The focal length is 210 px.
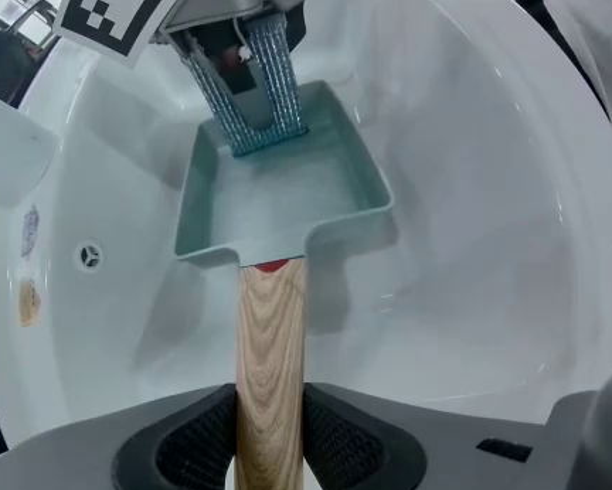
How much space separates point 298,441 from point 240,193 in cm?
20.5

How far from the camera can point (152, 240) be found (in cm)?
17.9

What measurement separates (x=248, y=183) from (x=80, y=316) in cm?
18.9

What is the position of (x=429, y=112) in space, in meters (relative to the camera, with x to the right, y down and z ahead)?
(0.145, -0.153, 0.224)

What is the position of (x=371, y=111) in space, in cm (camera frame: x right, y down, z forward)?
(7.9, -15.5, 23.8)

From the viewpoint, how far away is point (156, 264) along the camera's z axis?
0.178 m

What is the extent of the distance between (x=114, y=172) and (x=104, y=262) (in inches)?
3.48

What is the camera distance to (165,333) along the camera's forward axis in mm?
155

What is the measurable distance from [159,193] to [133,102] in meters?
0.113

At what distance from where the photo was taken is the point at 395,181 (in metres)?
0.198

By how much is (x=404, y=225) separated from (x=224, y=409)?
0.179m

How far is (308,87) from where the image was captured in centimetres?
22.3

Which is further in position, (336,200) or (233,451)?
(336,200)

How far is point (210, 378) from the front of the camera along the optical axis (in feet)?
0.398

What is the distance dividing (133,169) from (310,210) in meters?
0.180

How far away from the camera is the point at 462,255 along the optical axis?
159 mm

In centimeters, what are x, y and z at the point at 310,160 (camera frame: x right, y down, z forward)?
(0.6, -8.2, 21.0)

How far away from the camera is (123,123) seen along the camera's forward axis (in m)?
0.163

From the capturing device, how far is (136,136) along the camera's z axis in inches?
7.03

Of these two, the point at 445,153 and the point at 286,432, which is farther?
the point at 445,153

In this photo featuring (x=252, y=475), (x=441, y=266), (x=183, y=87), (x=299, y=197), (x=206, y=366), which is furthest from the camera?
(x=183, y=87)

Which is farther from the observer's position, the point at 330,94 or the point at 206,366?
the point at 330,94

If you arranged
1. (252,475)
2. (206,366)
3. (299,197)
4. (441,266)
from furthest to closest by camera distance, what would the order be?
(299,197) → (441,266) → (206,366) → (252,475)
